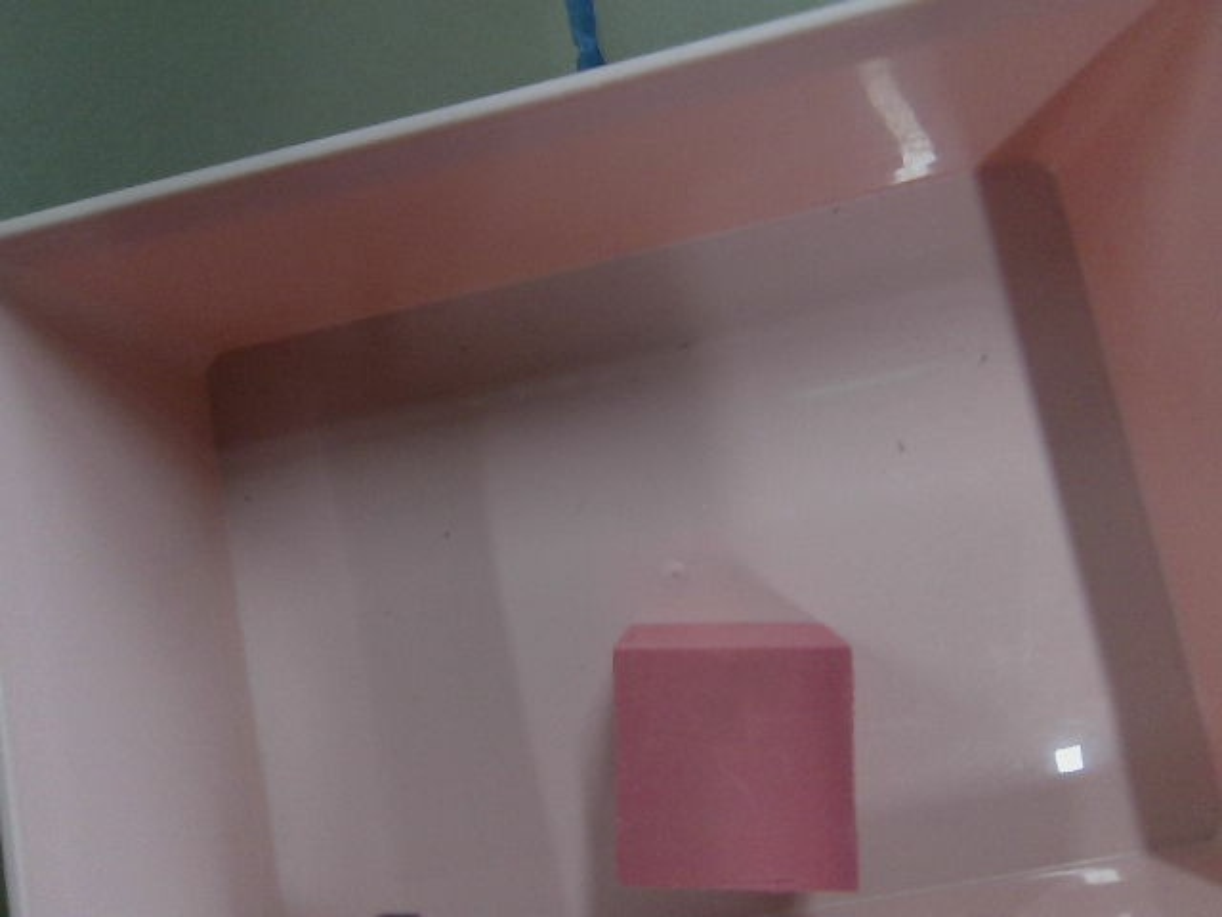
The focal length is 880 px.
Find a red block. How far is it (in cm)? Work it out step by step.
Location: (732, 711)
Endpoints: (618, 759), (853, 756)
Apparent size = √((853 − 618)² + (759 − 756)²) = 235 px
Real size ≈ 6.4 cm
Distance from the camera = focal length × real size / apparent size = 880 × 6.4 / 235 = 24.0 cm
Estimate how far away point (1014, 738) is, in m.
0.291
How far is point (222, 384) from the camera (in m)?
0.329
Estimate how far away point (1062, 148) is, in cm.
29.5
